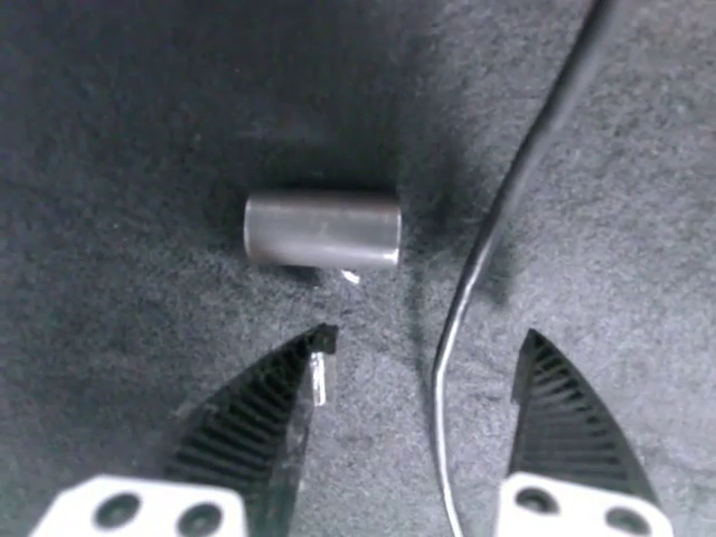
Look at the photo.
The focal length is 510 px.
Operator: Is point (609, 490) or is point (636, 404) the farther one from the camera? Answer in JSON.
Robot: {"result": "point (636, 404)"}
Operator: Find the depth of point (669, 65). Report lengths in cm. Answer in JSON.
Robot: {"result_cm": 12.6}
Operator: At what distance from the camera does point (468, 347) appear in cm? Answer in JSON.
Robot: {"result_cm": 16.0}
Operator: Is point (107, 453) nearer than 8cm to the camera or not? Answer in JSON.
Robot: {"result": false}
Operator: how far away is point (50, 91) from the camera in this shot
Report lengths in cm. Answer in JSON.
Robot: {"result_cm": 13.4}
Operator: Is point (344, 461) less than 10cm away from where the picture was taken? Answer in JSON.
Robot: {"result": false}
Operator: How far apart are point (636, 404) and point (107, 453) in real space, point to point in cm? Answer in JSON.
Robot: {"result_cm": 18.1}
